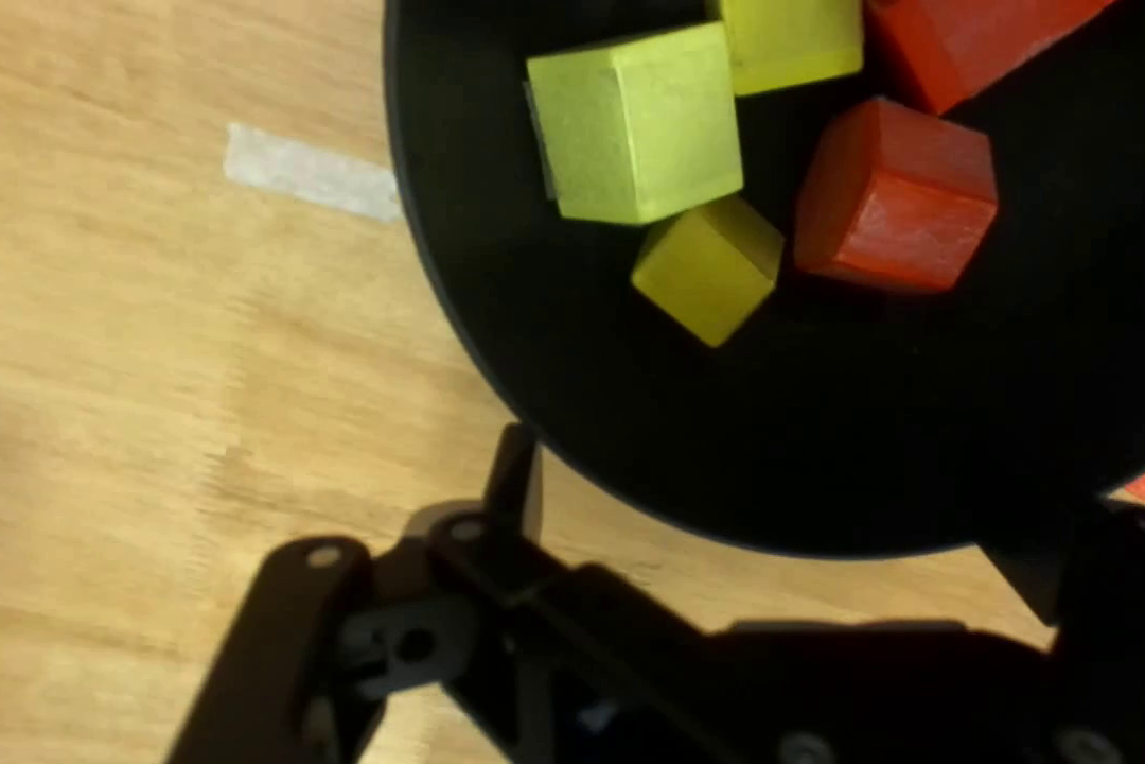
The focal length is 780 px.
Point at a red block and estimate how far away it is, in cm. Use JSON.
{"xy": [896, 208], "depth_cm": 15.6}
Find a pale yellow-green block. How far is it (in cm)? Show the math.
Pixel: (622, 178)
Endpoints: (545, 149), (734, 111)
Apparent size = √((734 − 545)² + (149 − 111)²) = 193 px
Actual size ≈ 3.9 cm
Distance from the camera = focal length × actual size ÷ apparent size = 780 × 3.9 ÷ 193 = 15.8 cm
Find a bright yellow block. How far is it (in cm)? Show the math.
Pixel: (797, 38)
Endpoints: (729, 47), (862, 47)
Apparent size = 862 − 729 = 133 px
Actual size ≈ 2.8 cm
Distance from the camera = focal length × actual size ÷ apparent size = 780 × 2.8 ÷ 133 = 16.4 cm
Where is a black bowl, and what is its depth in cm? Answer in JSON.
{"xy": [830, 438], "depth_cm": 18.0}
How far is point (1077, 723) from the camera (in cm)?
7.1
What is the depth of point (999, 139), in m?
0.187
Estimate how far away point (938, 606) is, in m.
0.251
